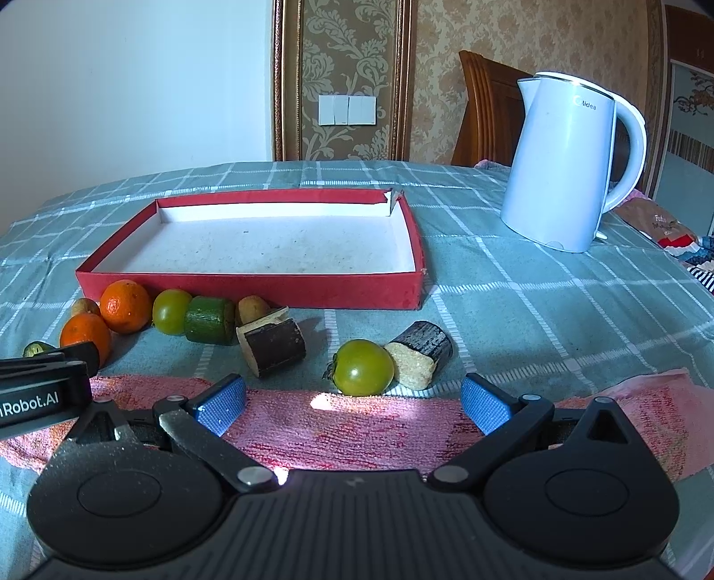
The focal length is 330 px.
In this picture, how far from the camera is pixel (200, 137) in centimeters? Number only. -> 80.5
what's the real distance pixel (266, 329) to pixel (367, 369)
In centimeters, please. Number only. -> 6.4
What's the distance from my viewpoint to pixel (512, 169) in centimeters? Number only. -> 40.4
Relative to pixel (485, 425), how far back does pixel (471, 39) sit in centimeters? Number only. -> 76.4
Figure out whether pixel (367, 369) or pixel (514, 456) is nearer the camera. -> pixel (514, 456)
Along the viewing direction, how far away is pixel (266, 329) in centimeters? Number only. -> 19.2
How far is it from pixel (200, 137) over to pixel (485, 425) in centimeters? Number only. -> 98.8
